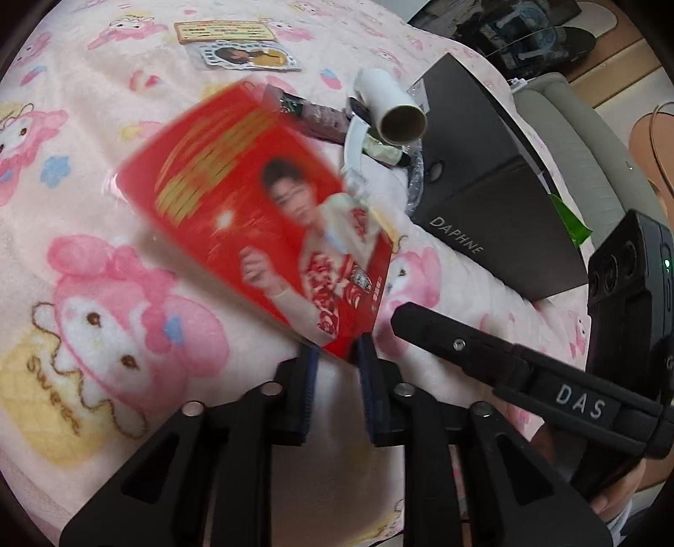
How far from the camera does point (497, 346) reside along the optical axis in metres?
0.082

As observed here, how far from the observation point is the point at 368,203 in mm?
160

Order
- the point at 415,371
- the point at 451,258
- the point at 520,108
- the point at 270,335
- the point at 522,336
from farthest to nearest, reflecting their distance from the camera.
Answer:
the point at 520,108 > the point at 522,336 > the point at 451,258 > the point at 415,371 > the point at 270,335

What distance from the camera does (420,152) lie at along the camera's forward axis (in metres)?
0.211

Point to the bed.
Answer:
[84,261]

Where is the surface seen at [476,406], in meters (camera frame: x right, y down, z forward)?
(0.044, 0.041, 0.064)

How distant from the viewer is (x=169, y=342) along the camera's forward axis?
0.081m

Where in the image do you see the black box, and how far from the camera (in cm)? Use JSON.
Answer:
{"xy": [496, 211], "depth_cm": 17.3}

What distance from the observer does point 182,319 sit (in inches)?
3.46

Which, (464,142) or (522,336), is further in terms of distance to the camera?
(522,336)

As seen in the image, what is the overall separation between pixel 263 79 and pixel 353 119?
0.083 meters

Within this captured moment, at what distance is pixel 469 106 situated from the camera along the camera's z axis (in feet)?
0.559

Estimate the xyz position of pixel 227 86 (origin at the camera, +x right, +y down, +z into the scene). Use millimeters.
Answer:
(-77, -135, 138)

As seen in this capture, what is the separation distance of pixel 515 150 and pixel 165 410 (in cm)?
22.9

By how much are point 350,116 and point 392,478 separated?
25.5cm

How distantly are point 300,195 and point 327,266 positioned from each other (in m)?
0.035

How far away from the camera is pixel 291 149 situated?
111 mm

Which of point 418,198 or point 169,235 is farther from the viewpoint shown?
point 418,198

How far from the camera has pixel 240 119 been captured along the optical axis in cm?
9.3

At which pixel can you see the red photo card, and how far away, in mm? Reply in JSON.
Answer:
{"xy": [270, 236], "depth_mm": 99}
